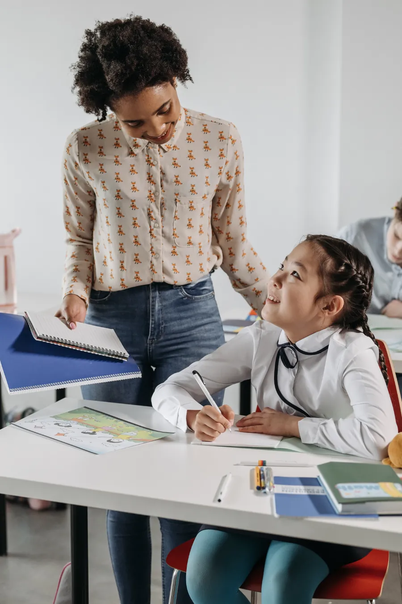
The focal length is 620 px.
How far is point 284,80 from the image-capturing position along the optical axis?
2824mm

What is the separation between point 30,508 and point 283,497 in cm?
186

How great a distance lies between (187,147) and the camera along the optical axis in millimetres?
1559

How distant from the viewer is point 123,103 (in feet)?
4.54

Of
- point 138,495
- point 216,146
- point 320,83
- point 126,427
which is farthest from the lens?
point 320,83

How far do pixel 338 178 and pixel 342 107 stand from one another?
12.3 inches

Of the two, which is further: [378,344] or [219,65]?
[219,65]

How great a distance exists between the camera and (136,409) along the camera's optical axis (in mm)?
1465

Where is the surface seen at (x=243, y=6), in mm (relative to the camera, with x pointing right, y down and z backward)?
(193, -1335, -2812)

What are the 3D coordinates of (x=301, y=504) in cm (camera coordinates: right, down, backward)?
(16, 32, -98)

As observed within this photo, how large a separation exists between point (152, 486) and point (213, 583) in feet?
0.85

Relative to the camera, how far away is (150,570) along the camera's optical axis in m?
1.62

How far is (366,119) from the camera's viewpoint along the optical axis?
277cm

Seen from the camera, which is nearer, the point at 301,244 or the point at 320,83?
the point at 301,244

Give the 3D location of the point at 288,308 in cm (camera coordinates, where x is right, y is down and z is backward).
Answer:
(20, 1, -143)

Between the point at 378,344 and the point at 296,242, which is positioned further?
the point at 296,242

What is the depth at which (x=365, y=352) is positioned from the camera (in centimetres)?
134

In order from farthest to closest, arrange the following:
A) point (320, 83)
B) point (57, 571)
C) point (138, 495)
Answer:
point (320, 83)
point (57, 571)
point (138, 495)

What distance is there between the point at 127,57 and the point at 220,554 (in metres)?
1.03

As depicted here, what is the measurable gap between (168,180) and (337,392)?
0.65 m

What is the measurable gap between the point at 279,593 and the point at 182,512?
0.26 meters

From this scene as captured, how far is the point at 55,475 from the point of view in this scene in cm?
109

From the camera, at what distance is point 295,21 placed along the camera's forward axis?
278 centimetres
